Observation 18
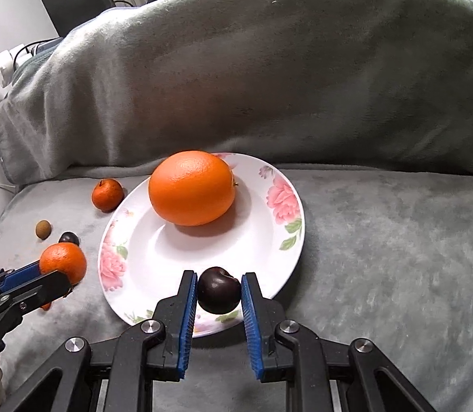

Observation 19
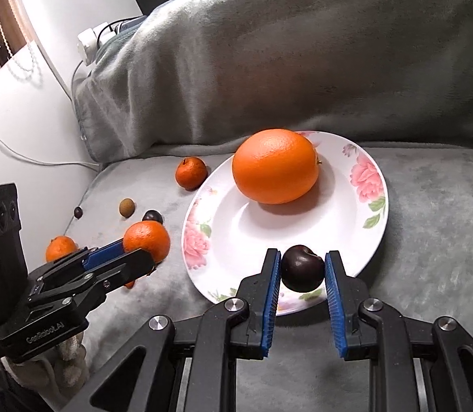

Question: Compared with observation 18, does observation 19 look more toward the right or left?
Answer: left

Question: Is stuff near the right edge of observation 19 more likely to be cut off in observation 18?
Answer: no

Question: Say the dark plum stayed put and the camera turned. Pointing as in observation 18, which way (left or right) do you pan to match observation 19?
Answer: left

